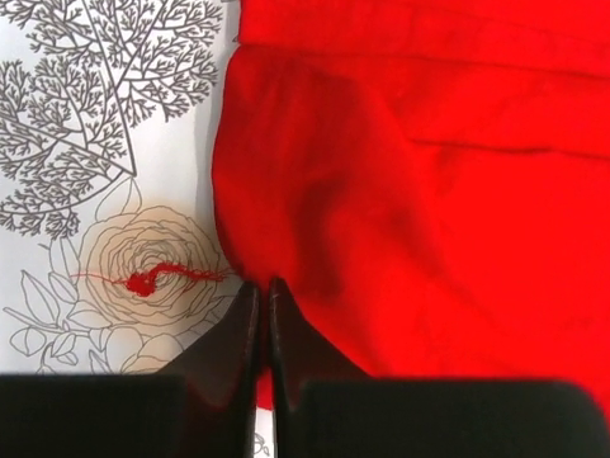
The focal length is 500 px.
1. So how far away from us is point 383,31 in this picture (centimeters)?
14.0 cm, roughly.
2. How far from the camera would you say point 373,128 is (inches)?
Roughly 5.6 in from the viewpoint.
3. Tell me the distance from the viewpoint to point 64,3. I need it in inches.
Estimated at 4.8 in.
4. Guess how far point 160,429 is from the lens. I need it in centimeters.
I'd say 3.2 cm.
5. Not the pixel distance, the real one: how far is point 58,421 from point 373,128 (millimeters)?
My estimate is 123 mm.
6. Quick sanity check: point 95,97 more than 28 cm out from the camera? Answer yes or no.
no
